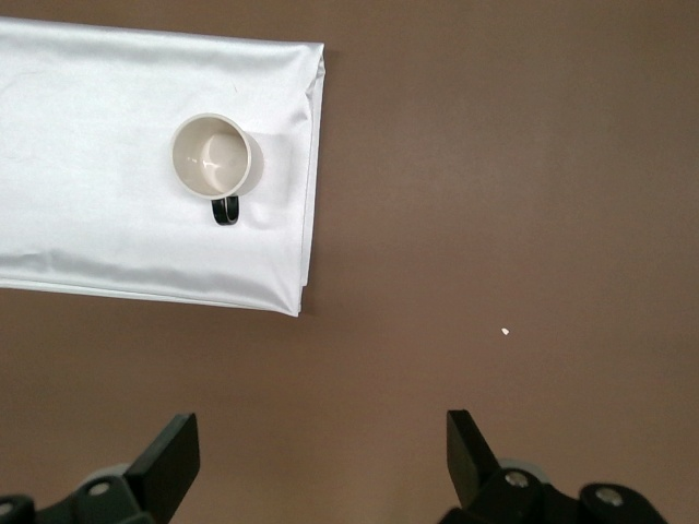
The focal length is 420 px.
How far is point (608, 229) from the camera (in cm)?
56.0
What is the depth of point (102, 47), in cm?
53.8
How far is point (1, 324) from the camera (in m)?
0.600
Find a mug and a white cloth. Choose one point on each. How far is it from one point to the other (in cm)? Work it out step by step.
Mug: pixel (212, 150), depth ≈ 55.5 cm
White cloth: pixel (101, 221), depth ≈ 56.6 cm
Gap across the image ≈ 18.0 cm
Depth gap = 56.6 − 55.5 = 1.1 cm
Total distance = √(gap across the image² + depth gap²) = √(18.0² + 1.1²) = 18.0 cm
